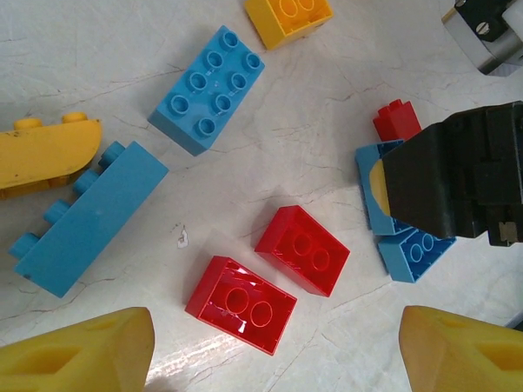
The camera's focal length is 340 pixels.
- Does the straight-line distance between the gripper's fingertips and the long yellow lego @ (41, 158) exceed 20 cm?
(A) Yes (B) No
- (B)
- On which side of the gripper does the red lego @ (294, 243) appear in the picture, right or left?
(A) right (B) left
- (A)
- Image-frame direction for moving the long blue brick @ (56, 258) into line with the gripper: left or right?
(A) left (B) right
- (B)
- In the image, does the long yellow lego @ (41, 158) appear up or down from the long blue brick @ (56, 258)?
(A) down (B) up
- (B)
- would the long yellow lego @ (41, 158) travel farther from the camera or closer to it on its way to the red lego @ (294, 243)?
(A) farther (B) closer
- (A)
